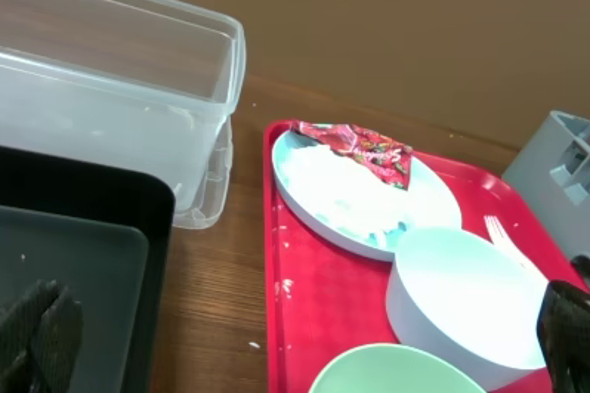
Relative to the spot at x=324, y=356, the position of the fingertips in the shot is higher.
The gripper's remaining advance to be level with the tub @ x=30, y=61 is 19.0cm.
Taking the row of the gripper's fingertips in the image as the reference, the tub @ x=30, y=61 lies above it.
